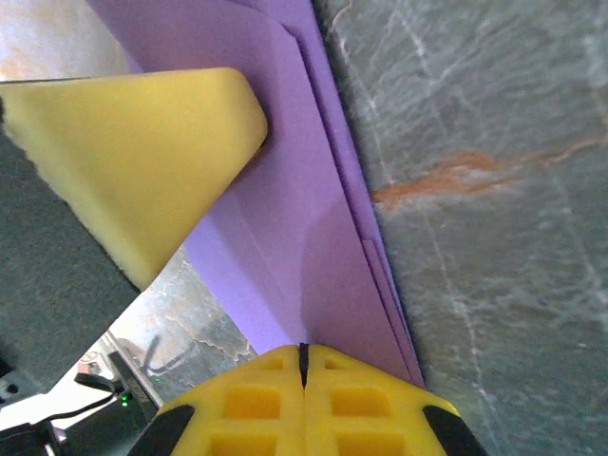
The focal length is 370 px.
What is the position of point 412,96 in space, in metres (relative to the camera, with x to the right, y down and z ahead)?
(0.015, -0.018, 0.053)

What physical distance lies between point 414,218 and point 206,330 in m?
0.12

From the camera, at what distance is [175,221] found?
0.06m

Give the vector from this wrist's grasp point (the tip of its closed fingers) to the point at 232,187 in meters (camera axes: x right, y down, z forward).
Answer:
(-0.020, -0.045, 0.001)

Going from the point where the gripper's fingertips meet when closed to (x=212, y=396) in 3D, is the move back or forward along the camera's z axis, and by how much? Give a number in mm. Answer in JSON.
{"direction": "back", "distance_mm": 26}

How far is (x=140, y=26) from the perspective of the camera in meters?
0.10

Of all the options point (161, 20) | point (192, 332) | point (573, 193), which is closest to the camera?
point (573, 193)

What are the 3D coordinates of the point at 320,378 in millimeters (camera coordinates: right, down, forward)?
(3, 30, 73)

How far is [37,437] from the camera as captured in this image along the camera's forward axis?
30.5 centimetres

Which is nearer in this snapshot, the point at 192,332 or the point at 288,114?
the point at 288,114

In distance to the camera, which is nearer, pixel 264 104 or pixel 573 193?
pixel 573 193

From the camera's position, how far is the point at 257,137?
0.237 feet

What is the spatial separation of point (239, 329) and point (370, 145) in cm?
8.3

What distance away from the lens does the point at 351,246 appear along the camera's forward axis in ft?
0.23

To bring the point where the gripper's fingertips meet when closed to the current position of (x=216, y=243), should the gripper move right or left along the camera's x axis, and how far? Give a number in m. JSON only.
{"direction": "left", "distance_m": 0.028}

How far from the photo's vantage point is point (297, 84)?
0.217ft

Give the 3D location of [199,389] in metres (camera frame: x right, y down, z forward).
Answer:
(-0.020, 0.031, 0.070)

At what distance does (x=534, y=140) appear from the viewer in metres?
0.04

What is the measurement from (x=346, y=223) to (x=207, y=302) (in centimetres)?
9.3

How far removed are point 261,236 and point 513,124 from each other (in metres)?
0.06

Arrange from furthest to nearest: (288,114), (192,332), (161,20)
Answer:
(192,332), (161,20), (288,114)

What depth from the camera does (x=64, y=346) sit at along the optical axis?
0.07 meters

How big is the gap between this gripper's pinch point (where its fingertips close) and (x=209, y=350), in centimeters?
8.1

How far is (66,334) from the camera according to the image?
0.06m

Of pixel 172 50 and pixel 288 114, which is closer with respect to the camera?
pixel 288 114

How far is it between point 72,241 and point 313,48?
0.163ft
